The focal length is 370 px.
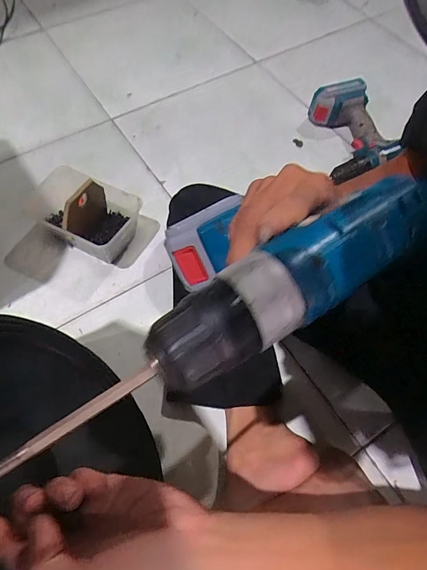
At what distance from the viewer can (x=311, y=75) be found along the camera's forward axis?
89.0 cm

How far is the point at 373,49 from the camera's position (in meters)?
0.879

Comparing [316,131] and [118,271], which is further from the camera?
[316,131]

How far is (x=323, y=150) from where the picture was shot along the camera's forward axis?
78.1 centimetres

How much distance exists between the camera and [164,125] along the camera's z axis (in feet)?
2.698

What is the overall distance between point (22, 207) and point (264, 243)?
60.3 centimetres

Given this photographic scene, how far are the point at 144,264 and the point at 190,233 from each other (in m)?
0.333

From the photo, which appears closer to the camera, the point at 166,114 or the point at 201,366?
the point at 201,366

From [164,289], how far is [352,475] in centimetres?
38.0

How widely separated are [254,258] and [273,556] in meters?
0.194

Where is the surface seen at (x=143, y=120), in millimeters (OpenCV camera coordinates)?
(-154, -362, 821)

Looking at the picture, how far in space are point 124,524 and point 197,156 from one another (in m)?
0.707

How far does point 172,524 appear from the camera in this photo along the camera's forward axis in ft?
0.782

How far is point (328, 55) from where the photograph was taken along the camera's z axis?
2.980 feet

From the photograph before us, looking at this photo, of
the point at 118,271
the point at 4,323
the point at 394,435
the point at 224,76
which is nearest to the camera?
the point at 4,323

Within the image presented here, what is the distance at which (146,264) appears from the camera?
659 mm

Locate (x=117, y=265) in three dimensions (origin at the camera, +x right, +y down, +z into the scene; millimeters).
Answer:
(-168, -35, 654)

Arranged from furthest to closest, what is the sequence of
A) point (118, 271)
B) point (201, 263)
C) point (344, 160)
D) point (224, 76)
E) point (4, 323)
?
1. point (224, 76)
2. point (344, 160)
3. point (118, 271)
4. point (4, 323)
5. point (201, 263)

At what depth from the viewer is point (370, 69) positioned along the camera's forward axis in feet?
2.828

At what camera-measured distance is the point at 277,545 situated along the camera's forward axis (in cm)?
24.3

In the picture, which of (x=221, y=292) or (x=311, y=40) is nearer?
(x=221, y=292)

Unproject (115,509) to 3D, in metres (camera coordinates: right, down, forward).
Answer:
(-0.065, 0.149, 0.247)

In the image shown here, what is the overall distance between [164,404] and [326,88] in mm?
690
